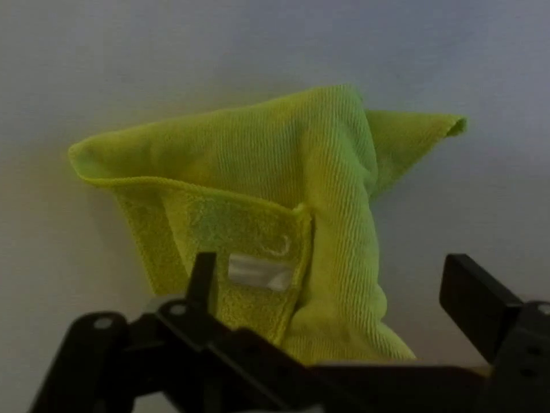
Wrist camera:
The direct distance between the point at (31, 377) and the towel at (239, 146) works out to 28.1 centimetres.
In camera coordinates, the pale tag at (255, 273) has a depth of 26.6 centimetres.
Of the point at (31, 377) and the towel at (239, 146), the one nearer the lens is the towel at (239, 146).
Along the camera's viewing axis, the point at (548, 51) is 23.8 centimetres out.
